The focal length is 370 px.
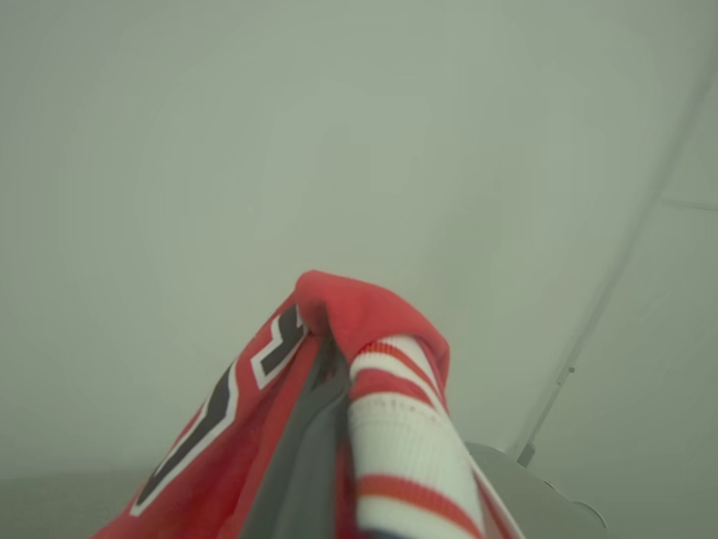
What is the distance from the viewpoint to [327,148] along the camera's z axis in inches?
17.75

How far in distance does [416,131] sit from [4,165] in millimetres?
441

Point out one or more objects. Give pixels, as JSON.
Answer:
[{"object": "red jersey", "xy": [223, 450]}]

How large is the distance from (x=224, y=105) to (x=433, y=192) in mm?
304

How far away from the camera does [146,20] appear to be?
0.34 metres

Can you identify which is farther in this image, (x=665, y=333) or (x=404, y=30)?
(x=665, y=333)

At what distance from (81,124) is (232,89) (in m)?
0.14

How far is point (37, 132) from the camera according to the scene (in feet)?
1.06

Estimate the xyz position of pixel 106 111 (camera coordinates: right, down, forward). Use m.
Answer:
(-0.234, -0.146, 0.342)

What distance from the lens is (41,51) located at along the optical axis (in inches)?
12.23

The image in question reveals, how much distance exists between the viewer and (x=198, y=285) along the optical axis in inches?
16.94

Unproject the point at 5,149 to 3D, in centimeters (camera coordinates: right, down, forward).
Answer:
(-31.5, -10.8, 31.8)

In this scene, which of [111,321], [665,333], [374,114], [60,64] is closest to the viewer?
[60,64]

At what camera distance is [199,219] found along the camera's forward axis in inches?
16.04

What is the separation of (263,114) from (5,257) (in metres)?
0.29

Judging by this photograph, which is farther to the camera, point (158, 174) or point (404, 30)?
point (404, 30)

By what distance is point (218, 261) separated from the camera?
433mm

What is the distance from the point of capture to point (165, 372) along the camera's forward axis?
44.6 centimetres
